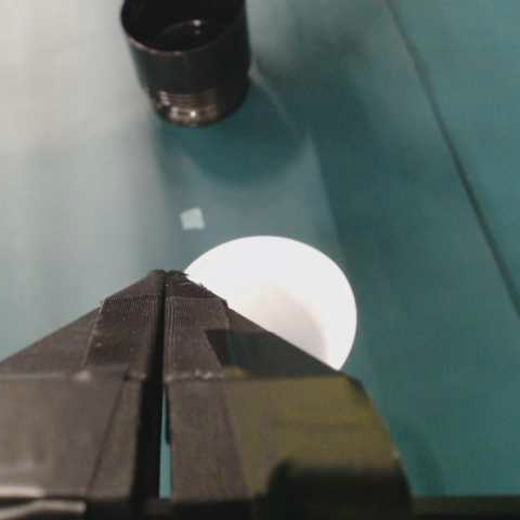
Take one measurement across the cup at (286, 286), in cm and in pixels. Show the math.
Real size ≈ 7.2 cm
Endpoints: (216, 246), (356, 327)
Apparent size = √((356 - 216)² + (327 - 246)²) = 162 px
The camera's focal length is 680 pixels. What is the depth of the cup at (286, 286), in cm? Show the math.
Depth = focal length × real size / apparent size = 680 × 7.2 / 162 = 30.2 cm
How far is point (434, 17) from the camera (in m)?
0.44
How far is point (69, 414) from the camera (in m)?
0.06
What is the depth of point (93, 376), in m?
0.07
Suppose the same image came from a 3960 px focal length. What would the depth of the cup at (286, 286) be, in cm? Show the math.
Depth = focal length × real size / apparent size = 3960 × 7.2 / 162 = 176.0 cm
